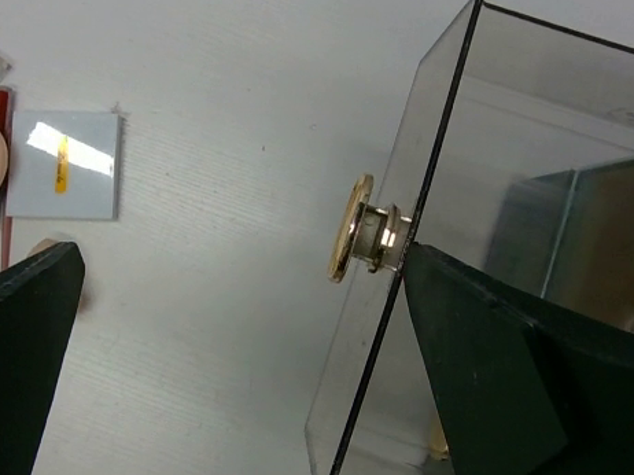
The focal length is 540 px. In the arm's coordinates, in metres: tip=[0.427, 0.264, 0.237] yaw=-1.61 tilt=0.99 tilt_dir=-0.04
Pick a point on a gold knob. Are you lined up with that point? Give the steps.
Gold knob: at (371, 235)
Where the gripper would land if lowered straight down: (243, 252)
Error right in the picture ~ 0.043 m
Error up in the picture ~ 0.006 m
Picture right, in the arm's axes = (cos(yaw), sin(yaw)) = (cos(-1.61), sin(-1.61)) = (-0.039, -0.999)
Picture up, in the arm's axes = (-sin(yaw), cos(yaw)) = (0.999, -0.039)
Move = error right * picture right + error up * picture up = 0.043 * (-0.039, -0.999) + 0.006 * (0.999, -0.039) = (0.004, -0.043) m
Goal = tip + move = (0.427, 0.264) + (0.004, -0.043) = (0.431, 0.221) m
Length of the move = sqrt(0.004**2 + (-0.043)**2) = 0.043 m
Lined up (within 0.02 m)? 0.043 >= 0.02, so no
